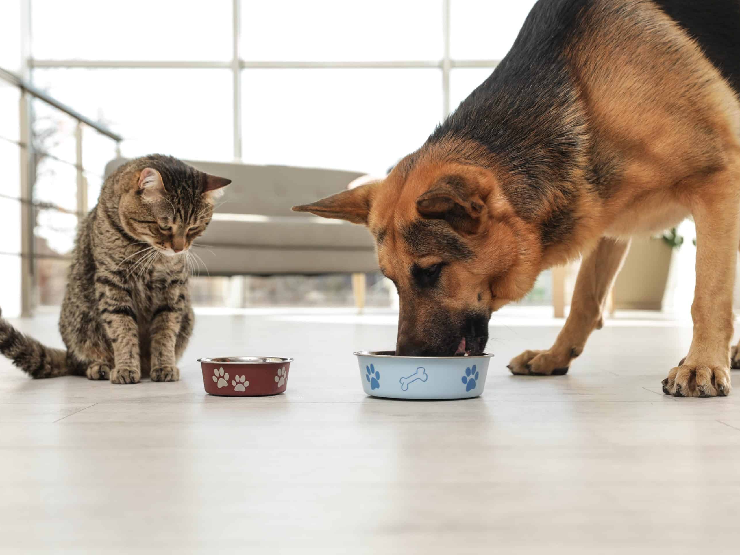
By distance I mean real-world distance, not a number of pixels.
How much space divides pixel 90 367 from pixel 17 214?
4.68m

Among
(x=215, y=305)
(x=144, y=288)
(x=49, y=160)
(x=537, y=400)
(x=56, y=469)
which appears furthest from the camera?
(x=215, y=305)

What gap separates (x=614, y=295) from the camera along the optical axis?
6.30 meters

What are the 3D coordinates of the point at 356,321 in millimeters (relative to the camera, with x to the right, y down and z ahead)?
(-98, 322, 5344)

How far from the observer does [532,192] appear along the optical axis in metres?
1.76

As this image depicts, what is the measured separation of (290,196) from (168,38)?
325cm

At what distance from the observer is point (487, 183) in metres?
1.69

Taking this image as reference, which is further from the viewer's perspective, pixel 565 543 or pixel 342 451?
pixel 342 451

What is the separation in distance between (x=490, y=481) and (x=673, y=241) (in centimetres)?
589

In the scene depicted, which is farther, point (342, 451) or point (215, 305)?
point (215, 305)

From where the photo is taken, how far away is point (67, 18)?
8.71 meters

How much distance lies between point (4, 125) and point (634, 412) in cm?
610

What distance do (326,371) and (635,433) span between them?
1.18 metres

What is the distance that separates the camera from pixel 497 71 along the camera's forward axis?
2.00 meters

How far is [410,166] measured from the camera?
183 centimetres

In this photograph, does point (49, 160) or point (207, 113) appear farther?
point (207, 113)

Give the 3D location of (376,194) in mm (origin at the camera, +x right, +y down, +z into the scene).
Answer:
(16, -212, 1871)

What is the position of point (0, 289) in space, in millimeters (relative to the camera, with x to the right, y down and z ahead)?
(-3094, 98, 6159)

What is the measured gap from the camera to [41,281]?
23.4ft

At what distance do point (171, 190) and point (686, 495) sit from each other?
1.77 m

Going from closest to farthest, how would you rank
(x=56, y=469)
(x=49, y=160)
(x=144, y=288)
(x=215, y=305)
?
1. (x=56, y=469)
2. (x=144, y=288)
3. (x=49, y=160)
4. (x=215, y=305)

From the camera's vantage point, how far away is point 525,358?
7.22 ft

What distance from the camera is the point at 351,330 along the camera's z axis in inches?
171
